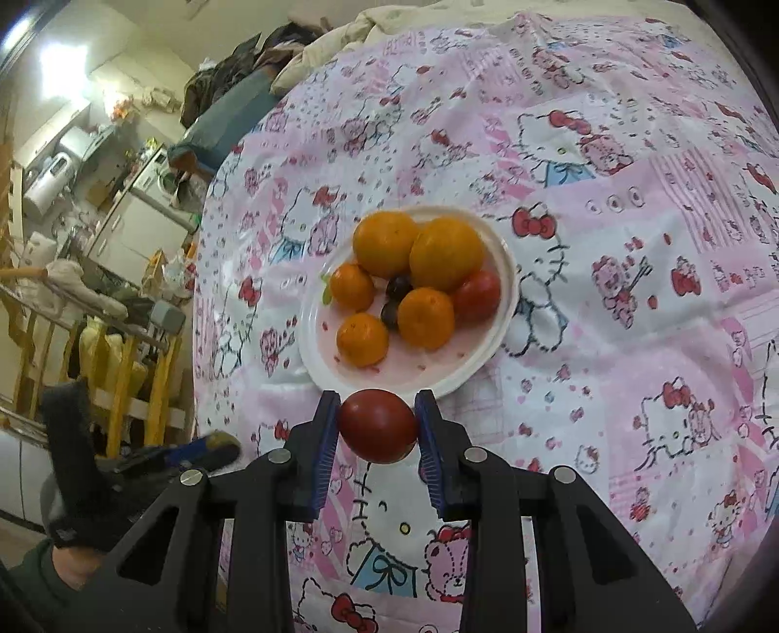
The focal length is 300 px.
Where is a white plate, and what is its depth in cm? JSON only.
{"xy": [477, 363], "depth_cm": 18.4}
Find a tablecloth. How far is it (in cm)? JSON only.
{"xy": [608, 341], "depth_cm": 16.1}
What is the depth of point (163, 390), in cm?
116.4
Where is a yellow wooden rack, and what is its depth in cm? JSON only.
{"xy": [121, 369], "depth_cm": 116.2}
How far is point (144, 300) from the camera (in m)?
1.712
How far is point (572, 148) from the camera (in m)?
0.213
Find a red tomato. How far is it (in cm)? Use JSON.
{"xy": [377, 425], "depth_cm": 10.9}
